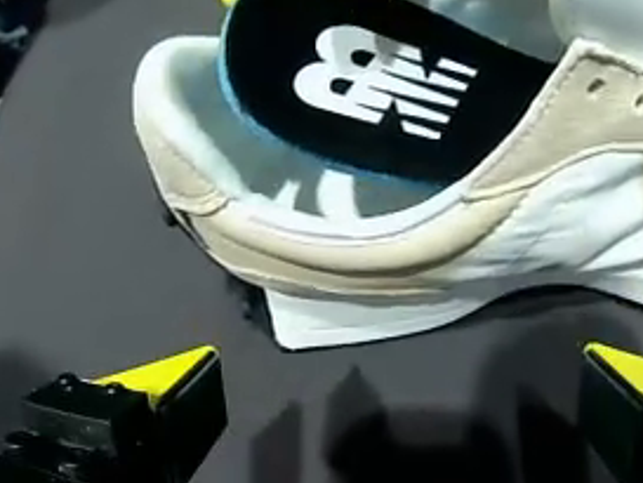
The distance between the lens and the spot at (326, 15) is 12.1 centimeters.
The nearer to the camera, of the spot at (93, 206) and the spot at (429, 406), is the spot at (429, 406).
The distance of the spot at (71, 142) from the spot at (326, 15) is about 24.6 centimeters.
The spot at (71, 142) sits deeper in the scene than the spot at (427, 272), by 16.2 centimeters.
